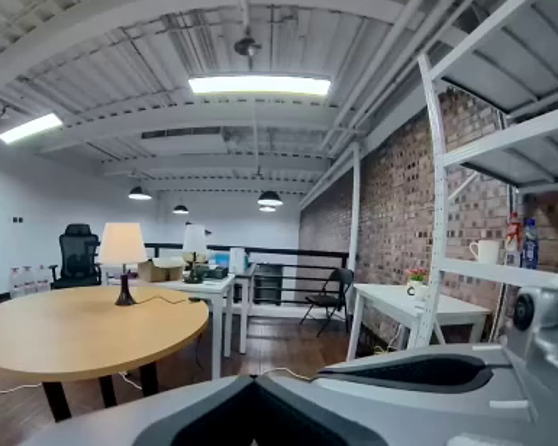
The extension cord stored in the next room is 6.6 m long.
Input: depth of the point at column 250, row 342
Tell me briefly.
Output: I'd say 2.05m.
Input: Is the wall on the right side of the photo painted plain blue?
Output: No, the wall on the right is made of brick.
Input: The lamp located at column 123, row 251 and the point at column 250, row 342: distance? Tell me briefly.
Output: It's about 1.78m.
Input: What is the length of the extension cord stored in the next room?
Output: 6.6 m
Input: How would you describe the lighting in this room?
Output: Bright, with artificial lights switched on.
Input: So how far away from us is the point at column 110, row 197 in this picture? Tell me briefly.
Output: The depth is 4.84m.
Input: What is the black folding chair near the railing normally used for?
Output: It is normally used for sitting.
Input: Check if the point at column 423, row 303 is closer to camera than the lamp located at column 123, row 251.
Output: nope
